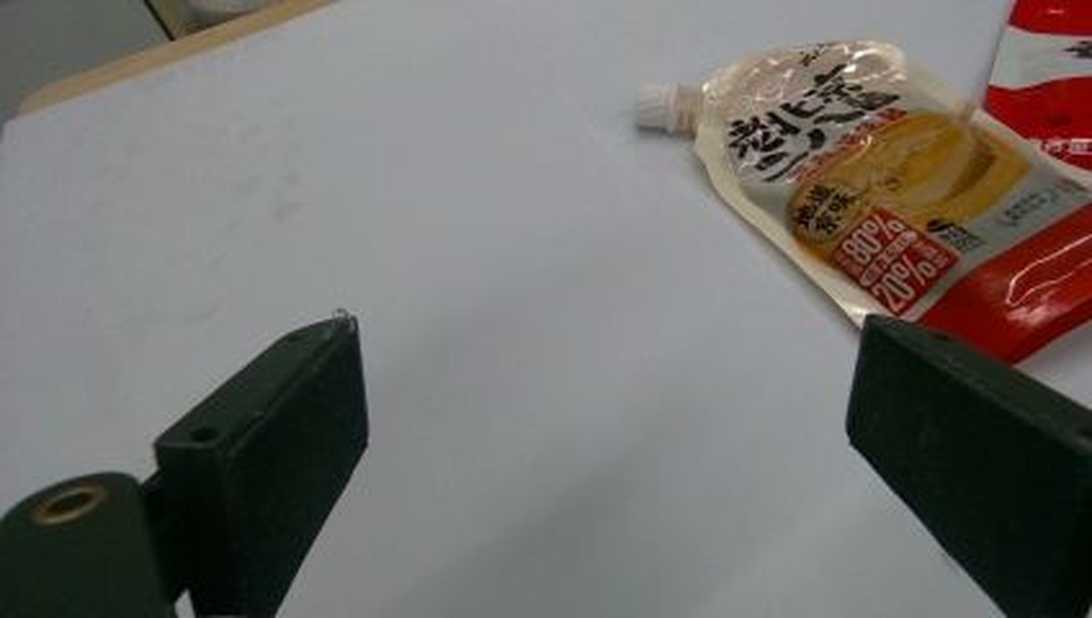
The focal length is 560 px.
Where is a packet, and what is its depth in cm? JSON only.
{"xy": [907, 199], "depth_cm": 17.6}
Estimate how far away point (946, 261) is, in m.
0.160
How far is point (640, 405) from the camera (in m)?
0.168
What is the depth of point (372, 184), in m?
0.245
